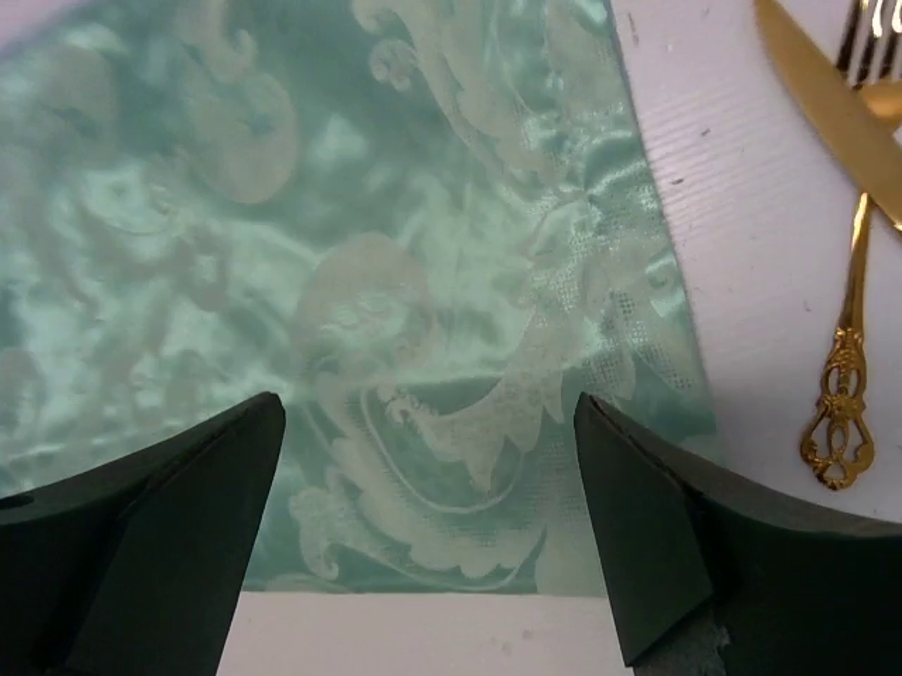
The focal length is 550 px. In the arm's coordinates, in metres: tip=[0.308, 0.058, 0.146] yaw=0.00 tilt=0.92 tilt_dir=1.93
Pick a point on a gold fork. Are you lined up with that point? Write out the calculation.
Gold fork: pixel (843, 379)
Where the gripper would land, going straight down: (546, 372)
Error right in the picture ≈ 0.119 m
Error up in the picture ≈ 0.001 m
Picture right, in the arm's axes = (cos(yaw), sin(yaw)) = (cos(0.00), sin(0.00)) = (1.000, 0.000)
Picture up, in the arm's axes = (-sin(yaw), cos(yaw)) = (0.000, 1.000)
Move = error right * picture right + error up * picture up = 0.119 * (1.000, 0.000) + 0.001 * (0.000, 1.000) = (0.119, 0.001) m
Target = tip + move = (0.308, 0.058) + (0.119, 0.001) = (0.427, 0.059) m
Distance to move = sqrt(0.119^2 + 0.001^2) = 0.119 m
Lined up (within 0.02 m)? 0.119 >= 0.02, so no
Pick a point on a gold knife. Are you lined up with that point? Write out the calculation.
Gold knife: pixel (856, 137)
Where the gripper would land, going straight down: (546, 372)
Error right in the picture ≈ 0.119 m
Error up in the picture ≈ 0.095 m
Picture right, in the arm's axes = (cos(yaw), sin(yaw)) = (cos(0.00), sin(0.00)) = (1.000, 0.000)
Picture up, in the arm's axes = (-sin(yaw), cos(yaw)) = (0.000, 1.000)
Move = error right * picture right + error up * picture up = 0.119 * (1.000, 0.000) + 0.095 * (0.000, 1.000) = (0.119, 0.095) m
Target = tip + move = (0.308, 0.058) + (0.119, 0.095) = (0.427, 0.153) m
Distance to move = sqrt(0.119^2 + 0.095^2) = 0.152 m
Lined up (within 0.02 m)? 0.152 >= 0.02, so no
